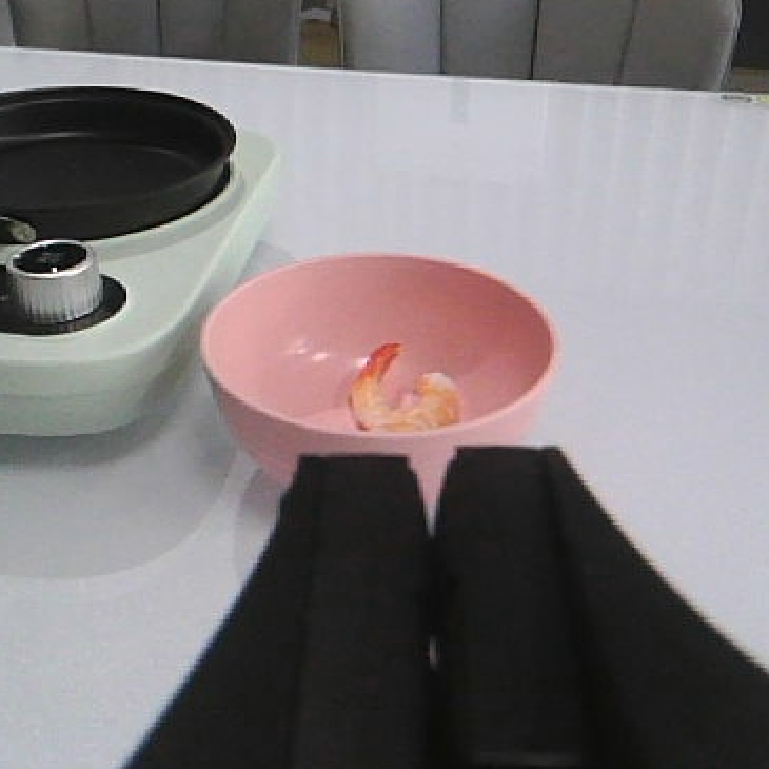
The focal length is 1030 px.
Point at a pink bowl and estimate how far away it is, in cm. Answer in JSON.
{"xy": [289, 340], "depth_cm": 42.3}
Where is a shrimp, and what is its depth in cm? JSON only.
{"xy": [435, 403], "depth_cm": 41.6}
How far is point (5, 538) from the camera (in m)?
0.367
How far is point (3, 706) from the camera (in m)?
0.305
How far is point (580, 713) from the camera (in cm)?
7.8
